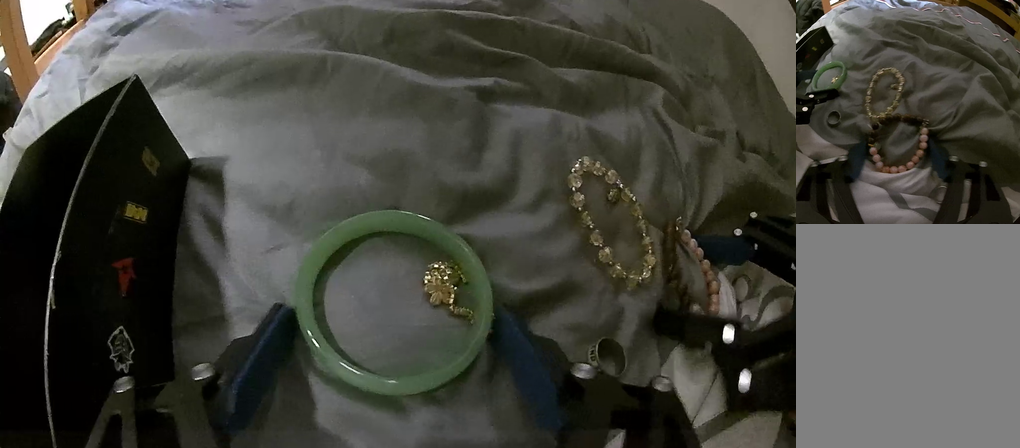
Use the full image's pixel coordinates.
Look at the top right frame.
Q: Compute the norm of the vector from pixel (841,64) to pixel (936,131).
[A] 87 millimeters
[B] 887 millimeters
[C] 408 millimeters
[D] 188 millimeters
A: [D]
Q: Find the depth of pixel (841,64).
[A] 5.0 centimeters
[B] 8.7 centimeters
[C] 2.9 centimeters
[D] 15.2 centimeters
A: [D]
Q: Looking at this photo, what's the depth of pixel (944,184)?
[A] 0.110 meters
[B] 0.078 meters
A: [B]
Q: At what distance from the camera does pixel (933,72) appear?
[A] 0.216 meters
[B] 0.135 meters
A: [B]
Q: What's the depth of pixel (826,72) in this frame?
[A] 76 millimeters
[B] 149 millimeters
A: [B]
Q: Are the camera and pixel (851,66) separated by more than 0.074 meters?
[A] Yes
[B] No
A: [A]
